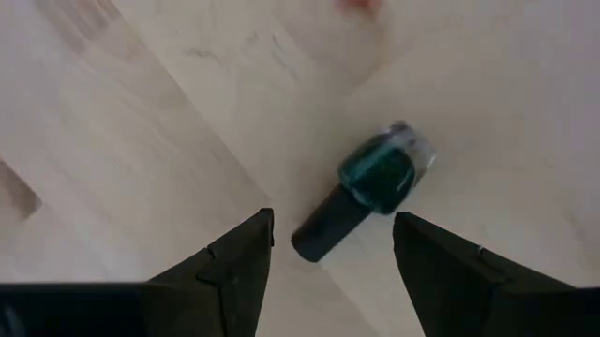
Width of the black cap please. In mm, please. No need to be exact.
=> 15 mm.
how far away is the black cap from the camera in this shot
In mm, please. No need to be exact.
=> 114 mm.
